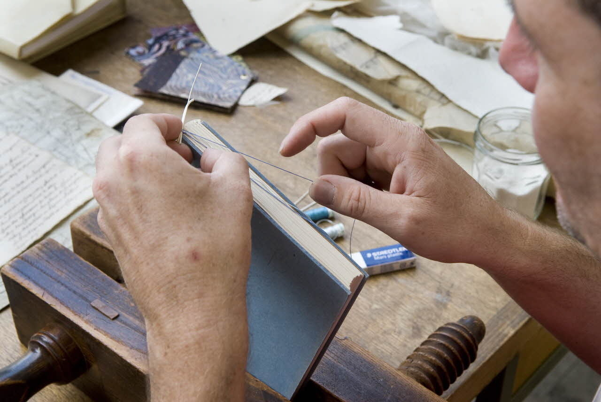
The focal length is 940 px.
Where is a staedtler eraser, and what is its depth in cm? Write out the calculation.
Pixel: (384, 259)
Opposite edges: (353, 259), (414, 258)
Size in the image = sqrt((414 - 353)**2 + (259 - 258)**2) = 61 px
Physical size ~ 5.9 cm
Depth = focal length * physical size / size in the image = 940 * 5.9 / 61 = 90.9 cm
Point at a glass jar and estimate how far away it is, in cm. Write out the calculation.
Pixel: (510, 160)
Opposite edges: (493, 110), (529, 217)
Size in the image = sqrt((529 - 493)**2 + (217 - 110)**2) = 113 px
Physical size ~ 11.5 cm
Depth = focal length * physical size / size in the image = 940 * 11.5 / 113 = 95.7 cm
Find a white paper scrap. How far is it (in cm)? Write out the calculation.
Pixel: (440, 65)
Opposite edges: (335, 13), (530, 107)
Size in the image = sqrt((530 - 335)**2 + (107 - 13)**2) = 216 px
Physical size ~ 26.0 cm
Depth = focal length * physical size / size in the image = 940 * 26.0 / 216 = 113.1 cm
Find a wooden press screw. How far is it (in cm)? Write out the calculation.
Pixel: (445, 354)
Opposite edges: (415, 380), (482, 322)
Size in the image = sqrt((482 - 415)**2 + (380 - 322)**2) = 89 px
Physical size ~ 7.2 cm
Depth = focal length * physical size / size in the image = 940 * 7.2 / 89 = 76.0 cm
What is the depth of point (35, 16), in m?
1.16
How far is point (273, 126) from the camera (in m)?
1.08
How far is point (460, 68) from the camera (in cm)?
113.2
